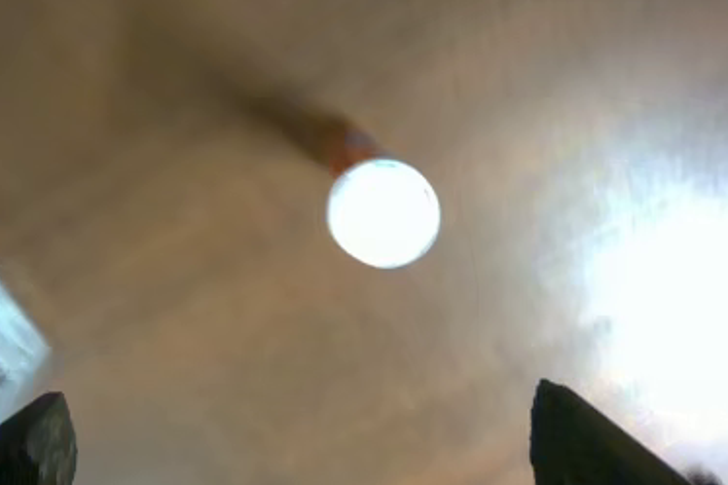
> Is 6 inches more than the distance from the fingertips to the white cap at (384, 215)? Write 1 for yes and 0 for no.
1
